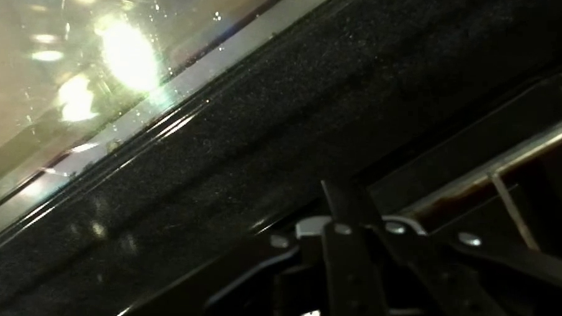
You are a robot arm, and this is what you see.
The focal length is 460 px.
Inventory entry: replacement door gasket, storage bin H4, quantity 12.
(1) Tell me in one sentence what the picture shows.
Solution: It shows a close, dim view of a glossy black surface beside a reflective panel, with a dark gripper at the bottom edge.
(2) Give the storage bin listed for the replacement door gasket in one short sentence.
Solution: The replacement door gasket is listed in storage bin H4.
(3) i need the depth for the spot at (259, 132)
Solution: 31.4 cm.
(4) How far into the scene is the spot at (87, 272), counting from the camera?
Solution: 37.8 cm.
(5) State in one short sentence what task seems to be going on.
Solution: The gripper seems to be working close to a dark, glossy appliance or panel, but the exact task isn't clear.
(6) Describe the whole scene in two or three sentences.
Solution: A wide black surface runs diagonally across the view, with a shiny, pale-edged panel reflecting bright light at the upper left. Dark gripper parts with small metal fasteners reach in from the bottom. At the right there is a shadowy opening with thin metallic bars and a brownish tint.
